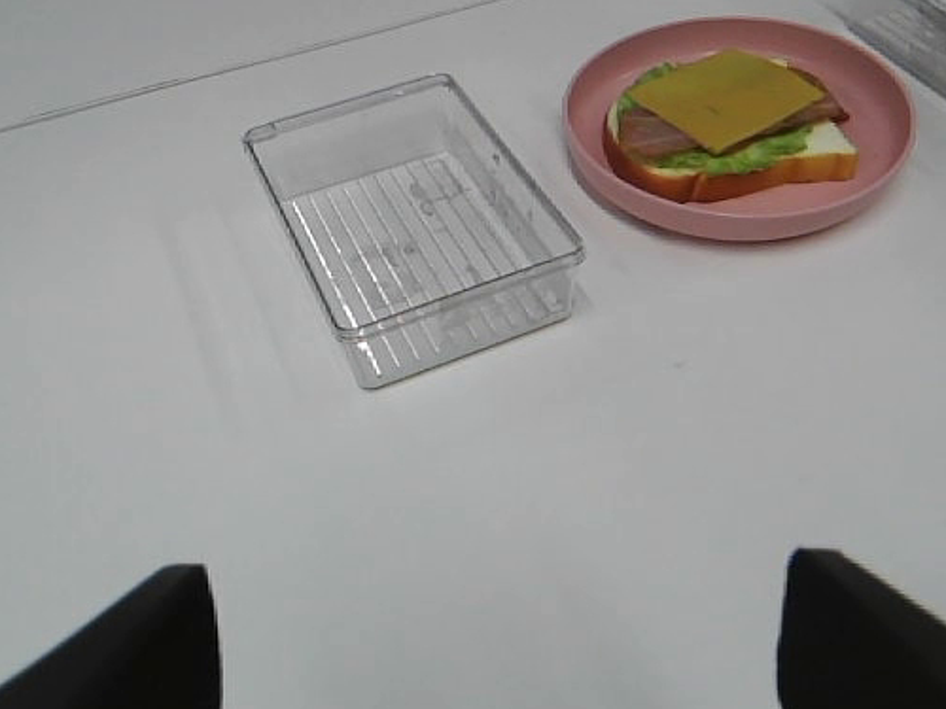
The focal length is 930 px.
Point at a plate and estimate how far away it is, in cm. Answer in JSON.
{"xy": [788, 210], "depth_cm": 54.2}
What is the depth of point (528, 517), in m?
0.42
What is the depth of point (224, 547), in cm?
41.8
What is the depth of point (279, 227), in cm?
56.5
